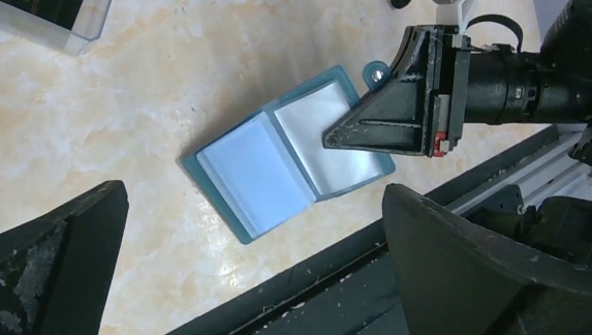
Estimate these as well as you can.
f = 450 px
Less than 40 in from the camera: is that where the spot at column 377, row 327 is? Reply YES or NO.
YES.
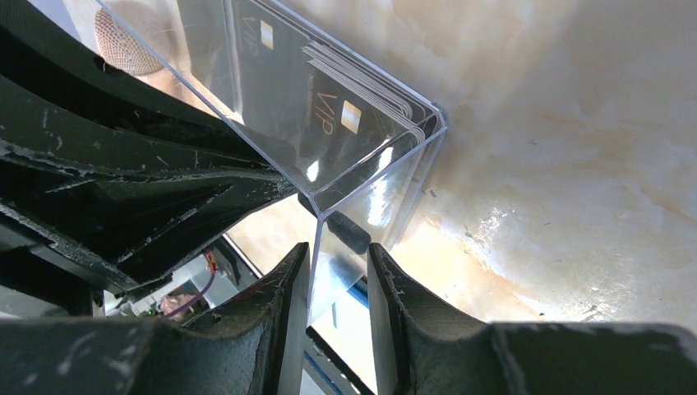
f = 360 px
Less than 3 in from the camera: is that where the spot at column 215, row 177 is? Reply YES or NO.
NO.
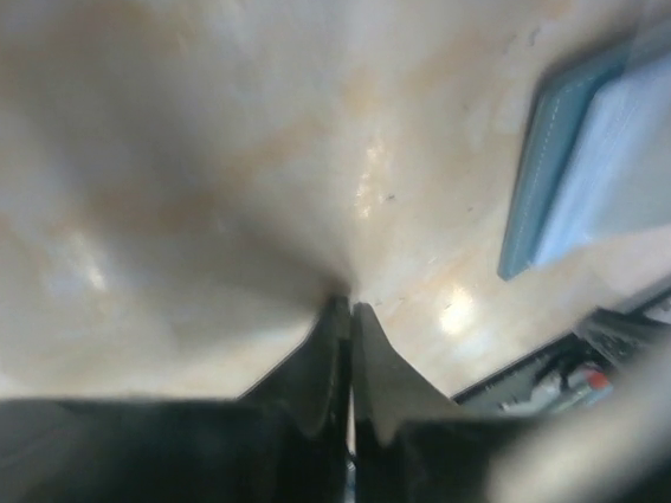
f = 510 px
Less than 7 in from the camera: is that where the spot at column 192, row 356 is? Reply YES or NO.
YES.
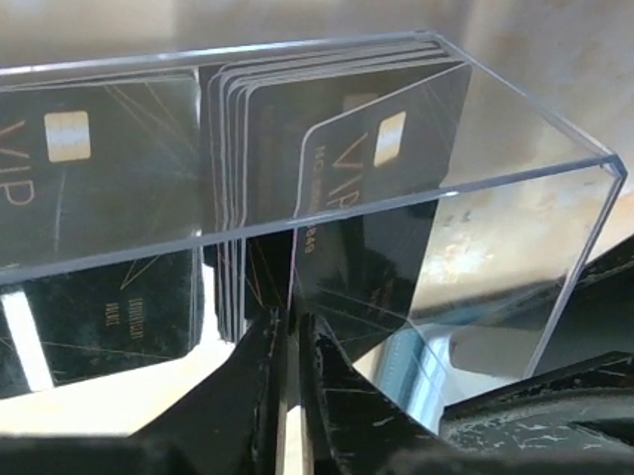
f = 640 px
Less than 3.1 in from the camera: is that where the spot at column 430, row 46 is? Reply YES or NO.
NO.
